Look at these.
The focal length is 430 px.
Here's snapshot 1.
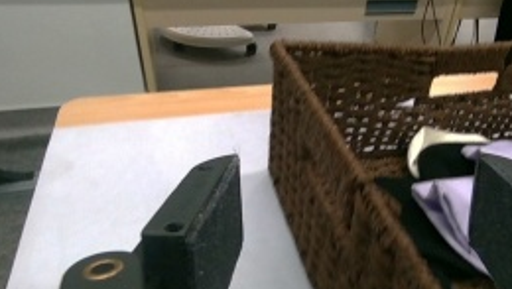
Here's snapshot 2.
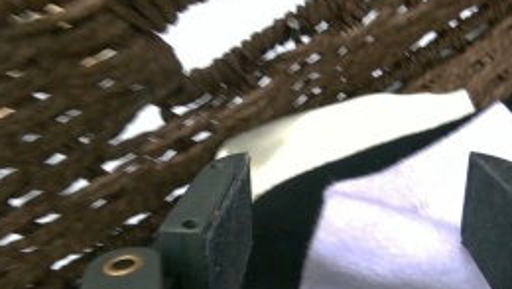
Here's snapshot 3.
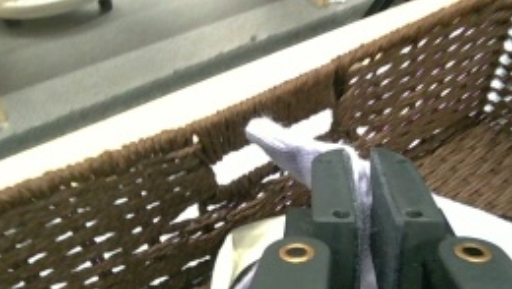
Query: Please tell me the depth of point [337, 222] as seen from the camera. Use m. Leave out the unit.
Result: 0.077
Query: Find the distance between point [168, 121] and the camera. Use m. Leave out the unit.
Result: 0.395
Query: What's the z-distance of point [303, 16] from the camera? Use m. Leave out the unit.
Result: 1.667
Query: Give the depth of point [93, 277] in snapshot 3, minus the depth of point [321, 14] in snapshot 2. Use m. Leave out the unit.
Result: 0.085
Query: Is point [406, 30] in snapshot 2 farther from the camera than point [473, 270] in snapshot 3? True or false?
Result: true
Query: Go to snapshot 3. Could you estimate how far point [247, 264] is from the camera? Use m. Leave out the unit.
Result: 0.244
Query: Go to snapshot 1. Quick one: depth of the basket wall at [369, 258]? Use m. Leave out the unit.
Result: 0.198
